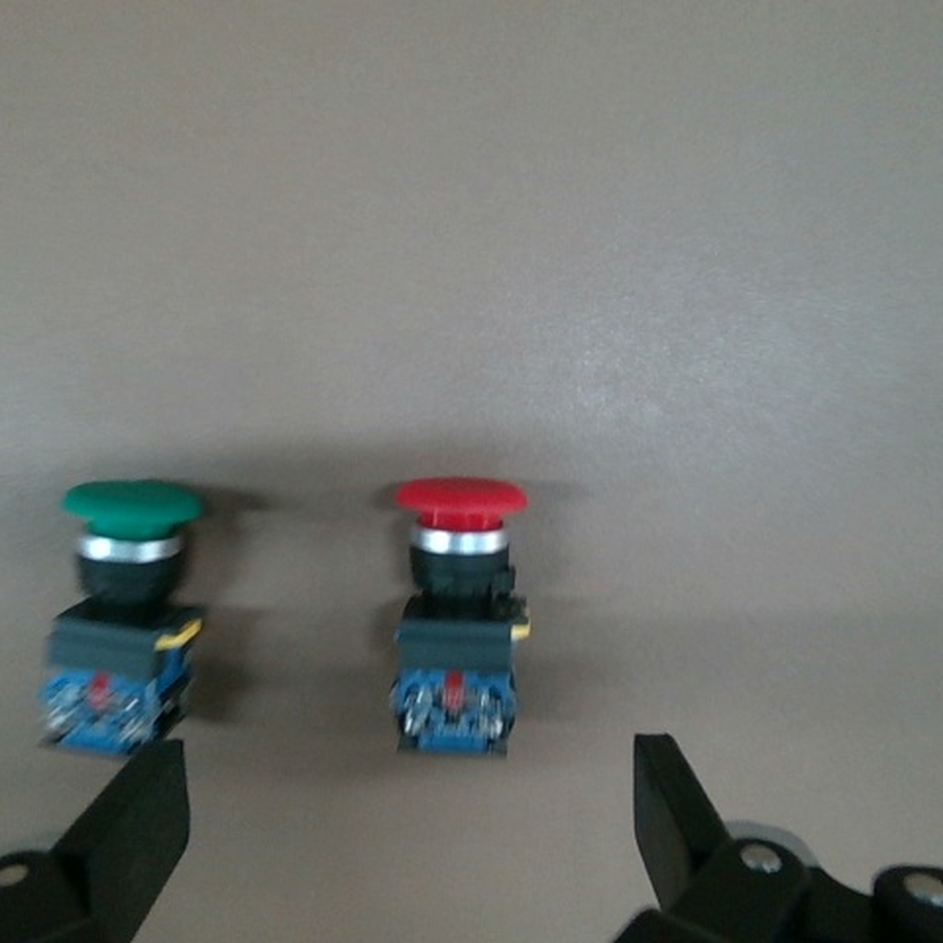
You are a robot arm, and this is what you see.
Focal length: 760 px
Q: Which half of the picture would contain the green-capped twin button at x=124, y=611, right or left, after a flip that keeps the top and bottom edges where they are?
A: right
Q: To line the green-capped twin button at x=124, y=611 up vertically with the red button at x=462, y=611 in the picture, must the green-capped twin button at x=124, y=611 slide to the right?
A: yes
